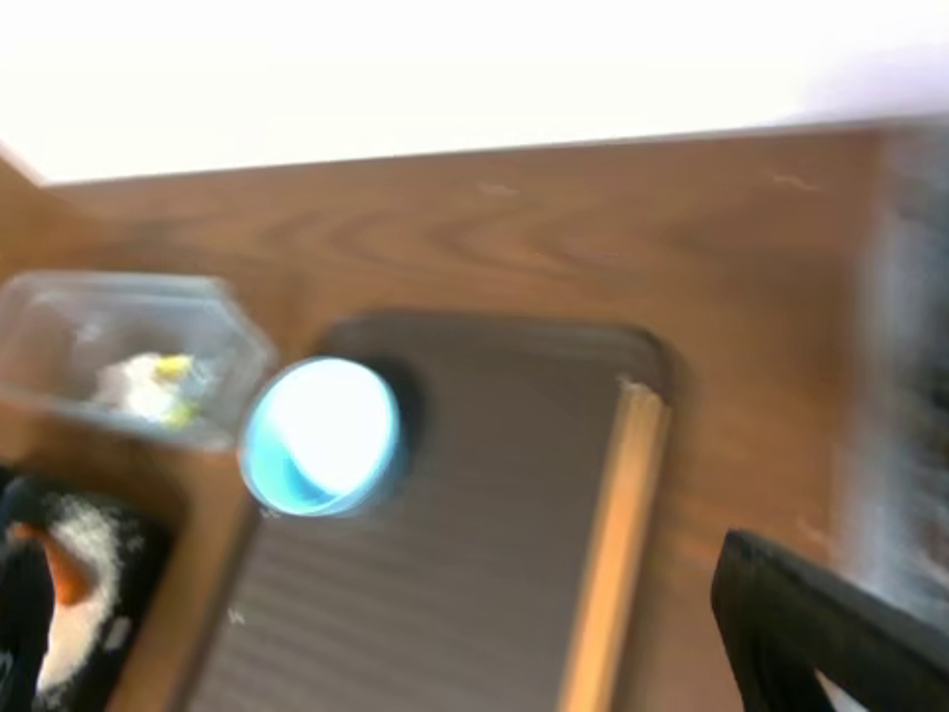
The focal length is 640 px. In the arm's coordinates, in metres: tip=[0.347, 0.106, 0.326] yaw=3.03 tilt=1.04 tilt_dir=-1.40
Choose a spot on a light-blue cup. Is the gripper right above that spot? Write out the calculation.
Light-blue cup: at (325, 428)
Where the gripper would land: (651, 704)
Gap right in the picture ≈ -0.205 m
Gap up in the picture ≈ 0.197 m
Picture right, in the arm's axes = (cos(yaw), sin(yaw)) = (cos(3.03), sin(3.03)) = (-0.994, 0.111)
Picture up, in the arm's axes = (-sin(yaw), cos(yaw)) = (-0.111, -0.994)
Move = gap right × picture right + gap up × picture up = -0.205 × (-0.994, 0.111) + 0.197 × (-0.111, -0.994) = (0.182, -0.219) m
Target = tip + move = (0.347, 0.106) + (0.182, -0.219) = (0.529, -0.113) m
Length of the move = √(0.182² + (-0.219)²) = 0.285 m
Lined up (within 0.02 m)? 0.285 ≥ 0.02, so no
